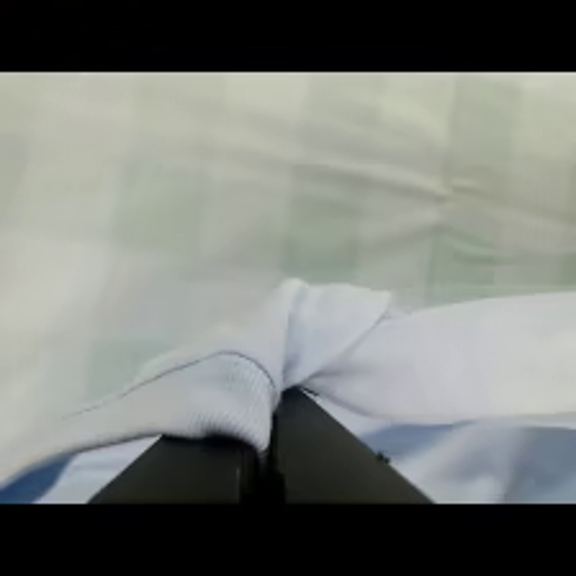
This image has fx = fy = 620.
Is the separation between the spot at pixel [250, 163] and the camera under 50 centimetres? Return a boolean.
true
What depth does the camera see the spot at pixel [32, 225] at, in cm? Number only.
26.1
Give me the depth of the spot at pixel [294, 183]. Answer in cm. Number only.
29.2
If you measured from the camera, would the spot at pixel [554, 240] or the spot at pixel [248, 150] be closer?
spot at pixel [248, 150]
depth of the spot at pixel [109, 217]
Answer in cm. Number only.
27.0
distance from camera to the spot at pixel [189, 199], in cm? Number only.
27.9
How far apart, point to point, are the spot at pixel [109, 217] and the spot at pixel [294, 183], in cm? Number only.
8.7
